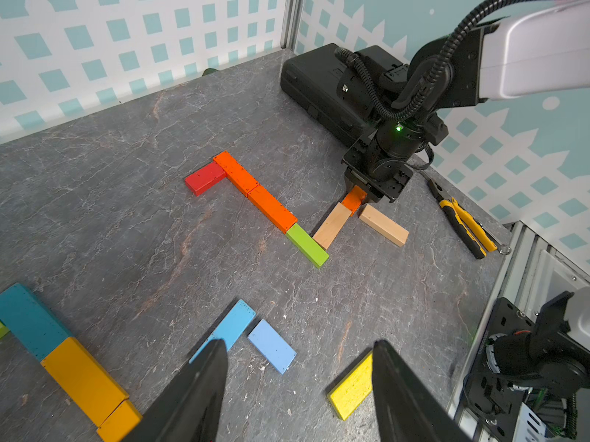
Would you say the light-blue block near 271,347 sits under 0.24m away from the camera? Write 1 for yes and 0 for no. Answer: 0
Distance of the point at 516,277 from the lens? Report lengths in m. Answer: 0.468
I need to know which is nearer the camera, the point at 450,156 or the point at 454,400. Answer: point at 454,400
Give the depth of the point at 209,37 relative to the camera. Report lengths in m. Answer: 0.550
